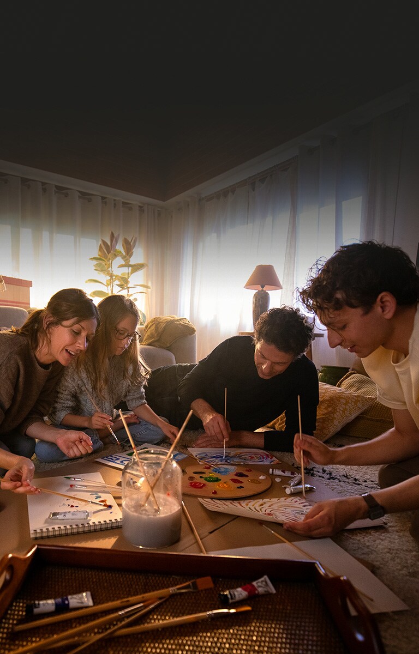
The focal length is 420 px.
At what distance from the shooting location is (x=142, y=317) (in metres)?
4.53

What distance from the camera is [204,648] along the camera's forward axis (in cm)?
55

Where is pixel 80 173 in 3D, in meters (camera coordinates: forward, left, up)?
(4.96, 1.54, 1.83)

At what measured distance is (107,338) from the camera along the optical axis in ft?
6.08

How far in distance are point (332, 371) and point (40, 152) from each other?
395 centimetres

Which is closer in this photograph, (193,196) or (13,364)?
(13,364)

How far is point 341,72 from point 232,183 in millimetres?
1745

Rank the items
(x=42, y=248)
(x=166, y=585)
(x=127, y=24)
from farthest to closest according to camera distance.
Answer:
1. (x=42, y=248)
2. (x=127, y=24)
3. (x=166, y=585)

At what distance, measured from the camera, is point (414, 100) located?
9.70 feet

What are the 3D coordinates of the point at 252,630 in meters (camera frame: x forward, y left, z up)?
(0.58, -0.06, -0.42)

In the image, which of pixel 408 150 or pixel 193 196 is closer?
pixel 408 150

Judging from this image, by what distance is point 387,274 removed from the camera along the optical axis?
1.07m

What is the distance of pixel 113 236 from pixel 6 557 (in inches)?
144

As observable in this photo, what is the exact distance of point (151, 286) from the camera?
5.75 meters

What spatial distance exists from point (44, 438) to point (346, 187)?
303cm

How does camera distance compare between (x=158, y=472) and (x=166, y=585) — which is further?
(x=158, y=472)

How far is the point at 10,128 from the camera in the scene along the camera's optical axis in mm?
4520

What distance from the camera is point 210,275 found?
505 centimetres

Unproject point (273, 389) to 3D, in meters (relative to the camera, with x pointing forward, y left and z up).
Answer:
(1.91, -0.29, -0.29)

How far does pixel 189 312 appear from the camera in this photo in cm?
536

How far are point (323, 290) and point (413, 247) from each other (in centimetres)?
221

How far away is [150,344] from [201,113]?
3129mm

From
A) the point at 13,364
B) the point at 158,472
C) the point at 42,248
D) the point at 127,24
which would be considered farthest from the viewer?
the point at 42,248
